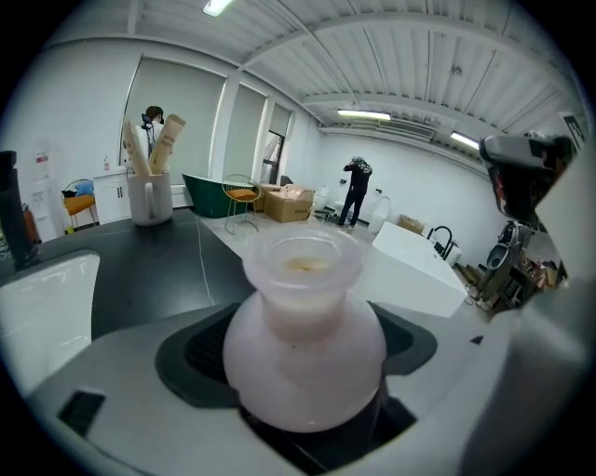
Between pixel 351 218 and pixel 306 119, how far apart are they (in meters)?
3.02

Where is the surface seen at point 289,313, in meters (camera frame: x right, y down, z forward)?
(-0.006, 0.039, 0.065)

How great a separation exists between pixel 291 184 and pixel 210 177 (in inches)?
62.25

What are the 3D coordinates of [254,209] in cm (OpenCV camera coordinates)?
(-88.7, -52.2, 260.8)

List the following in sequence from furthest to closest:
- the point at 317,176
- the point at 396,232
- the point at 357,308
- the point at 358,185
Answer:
the point at 317,176 → the point at 358,185 → the point at 396,232 → the point at 357,308

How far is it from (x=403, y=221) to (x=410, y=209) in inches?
30.95

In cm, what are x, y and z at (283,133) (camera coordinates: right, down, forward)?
(-43.9, -264.2, 310.2)

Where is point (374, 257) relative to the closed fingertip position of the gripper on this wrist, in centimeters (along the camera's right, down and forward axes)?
(49.2, 9.1, 77.2)

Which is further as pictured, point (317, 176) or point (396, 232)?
point (317, 176)

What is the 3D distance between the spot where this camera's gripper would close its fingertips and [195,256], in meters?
0.16

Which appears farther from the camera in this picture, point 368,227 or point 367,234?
point 368,227

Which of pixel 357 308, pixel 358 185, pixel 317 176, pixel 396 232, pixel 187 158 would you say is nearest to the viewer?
pixel 357 308

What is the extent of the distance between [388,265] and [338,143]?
4297mm

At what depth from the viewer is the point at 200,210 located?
1.93m

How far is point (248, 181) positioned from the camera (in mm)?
2945

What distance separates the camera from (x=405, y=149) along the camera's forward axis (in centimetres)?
286.2

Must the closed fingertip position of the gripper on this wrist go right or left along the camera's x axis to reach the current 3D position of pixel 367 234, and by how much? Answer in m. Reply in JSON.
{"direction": "right", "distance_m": 1.563}

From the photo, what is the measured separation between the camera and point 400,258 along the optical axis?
79.8 centimetres

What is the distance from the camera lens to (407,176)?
119.74 inches

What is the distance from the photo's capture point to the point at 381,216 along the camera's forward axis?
3315mm

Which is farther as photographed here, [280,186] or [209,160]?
[280,186]

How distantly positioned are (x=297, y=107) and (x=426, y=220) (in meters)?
4.48

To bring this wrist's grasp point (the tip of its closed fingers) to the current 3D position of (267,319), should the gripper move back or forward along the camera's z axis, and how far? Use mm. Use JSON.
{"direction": "back", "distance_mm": 41}

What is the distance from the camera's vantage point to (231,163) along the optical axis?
243.9 cm

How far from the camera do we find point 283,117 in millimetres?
2856

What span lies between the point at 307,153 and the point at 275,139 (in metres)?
1.08

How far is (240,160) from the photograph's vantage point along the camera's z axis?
101.10 inches
